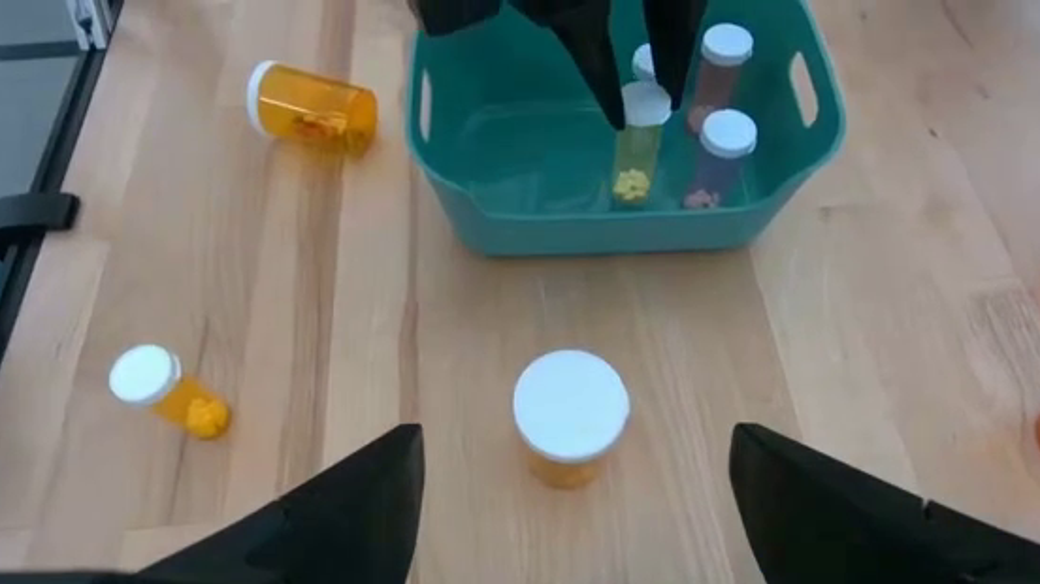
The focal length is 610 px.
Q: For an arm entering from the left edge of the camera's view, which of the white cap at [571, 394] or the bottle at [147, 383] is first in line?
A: the bottle
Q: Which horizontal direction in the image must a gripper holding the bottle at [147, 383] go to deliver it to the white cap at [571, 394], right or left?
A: right
